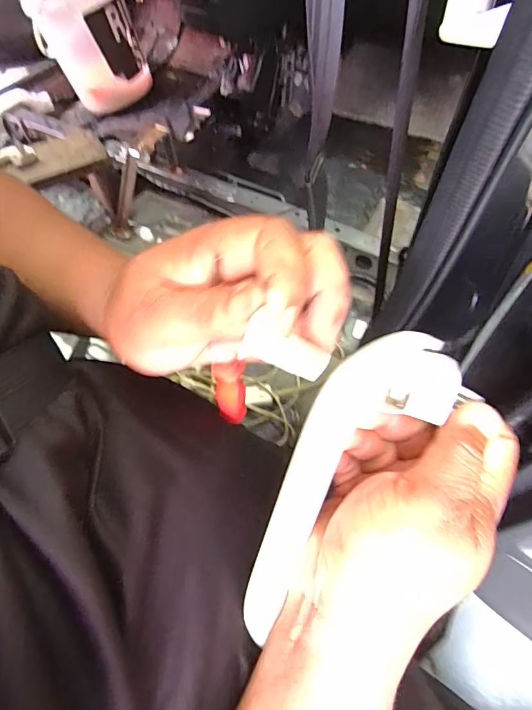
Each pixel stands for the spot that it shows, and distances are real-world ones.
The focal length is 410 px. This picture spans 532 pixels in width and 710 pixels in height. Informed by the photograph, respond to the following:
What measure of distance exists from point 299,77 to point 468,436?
1.544 metres

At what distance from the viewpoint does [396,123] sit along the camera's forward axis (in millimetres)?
1353

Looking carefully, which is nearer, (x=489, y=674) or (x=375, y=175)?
(x=489, y=674)

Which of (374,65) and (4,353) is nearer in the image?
(4,353)

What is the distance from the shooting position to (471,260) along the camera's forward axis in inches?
15.03

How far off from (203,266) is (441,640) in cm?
71.3

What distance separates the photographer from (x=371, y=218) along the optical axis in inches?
48.90

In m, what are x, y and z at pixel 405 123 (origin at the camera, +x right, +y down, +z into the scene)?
(0.453, -0.753, 1.335)

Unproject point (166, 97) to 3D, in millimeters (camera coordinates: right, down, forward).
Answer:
(-366, -948, 1509)

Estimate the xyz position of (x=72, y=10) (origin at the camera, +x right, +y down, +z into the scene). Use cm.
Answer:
(-56.8, -101.1, 120.4)

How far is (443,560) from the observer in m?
0.165

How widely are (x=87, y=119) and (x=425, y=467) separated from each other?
5.637 feet

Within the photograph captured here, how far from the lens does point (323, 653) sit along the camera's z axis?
0.173 metres

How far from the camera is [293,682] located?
178mm

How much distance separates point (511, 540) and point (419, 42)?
128.8cm

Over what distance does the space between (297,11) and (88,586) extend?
1.398 metres

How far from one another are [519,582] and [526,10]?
1.609ft

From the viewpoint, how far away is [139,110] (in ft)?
4.839

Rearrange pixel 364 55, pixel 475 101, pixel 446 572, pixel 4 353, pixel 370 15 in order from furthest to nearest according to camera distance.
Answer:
pixel 364 55 > pixel 370 15 > pixel 475 101 > pixel 4 353 > pixel 446 572

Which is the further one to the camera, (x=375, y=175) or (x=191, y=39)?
(x=191, y=39)

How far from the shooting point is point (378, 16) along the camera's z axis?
1.113 m

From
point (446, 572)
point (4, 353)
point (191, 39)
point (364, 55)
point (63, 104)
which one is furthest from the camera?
point (191, 39)

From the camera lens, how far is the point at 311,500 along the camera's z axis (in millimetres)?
202
